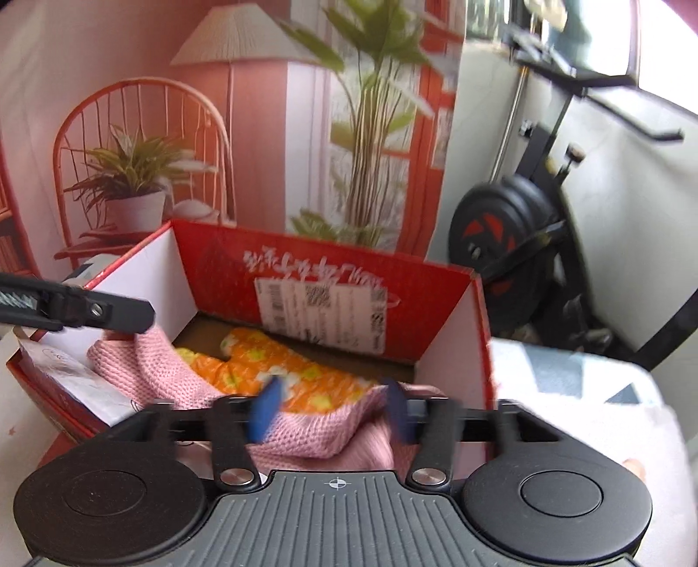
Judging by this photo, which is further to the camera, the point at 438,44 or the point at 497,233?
the point at 497,233

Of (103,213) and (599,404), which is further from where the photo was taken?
(103,213)

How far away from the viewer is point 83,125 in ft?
1.407

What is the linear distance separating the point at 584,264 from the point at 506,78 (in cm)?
77.4

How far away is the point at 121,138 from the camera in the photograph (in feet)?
1.578

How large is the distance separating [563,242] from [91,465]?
90.4 cm

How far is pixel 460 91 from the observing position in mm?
876

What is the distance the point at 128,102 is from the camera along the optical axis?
44.2 centimetres

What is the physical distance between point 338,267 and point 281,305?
0.250ft

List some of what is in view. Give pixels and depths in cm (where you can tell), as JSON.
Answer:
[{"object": "orange cloth", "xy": [279, 371]}, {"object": "box", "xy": [314, 279], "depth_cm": 29.8}]

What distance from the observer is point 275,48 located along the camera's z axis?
18.25 inches

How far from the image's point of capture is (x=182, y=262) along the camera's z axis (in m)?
0.332

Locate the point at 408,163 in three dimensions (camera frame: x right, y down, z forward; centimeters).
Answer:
(17.1, -32.3, 68.3)

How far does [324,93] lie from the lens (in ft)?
1.794

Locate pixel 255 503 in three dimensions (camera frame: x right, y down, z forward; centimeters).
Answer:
(-1.4, 3.6, 5.0)

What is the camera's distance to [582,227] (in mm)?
818

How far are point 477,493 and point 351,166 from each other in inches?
27.40

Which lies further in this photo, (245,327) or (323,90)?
(323,90)
